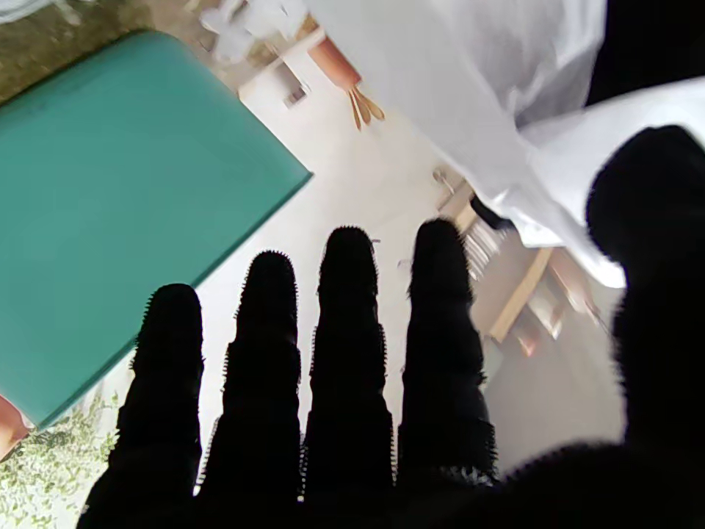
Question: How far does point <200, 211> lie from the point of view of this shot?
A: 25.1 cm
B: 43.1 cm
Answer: A

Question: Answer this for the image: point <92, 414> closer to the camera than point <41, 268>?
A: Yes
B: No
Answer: B

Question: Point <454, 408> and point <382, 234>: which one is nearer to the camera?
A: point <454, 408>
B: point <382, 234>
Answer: A

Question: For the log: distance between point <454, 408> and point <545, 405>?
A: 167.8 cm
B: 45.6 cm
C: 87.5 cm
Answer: C

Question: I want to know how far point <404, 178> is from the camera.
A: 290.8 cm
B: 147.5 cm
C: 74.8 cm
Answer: C

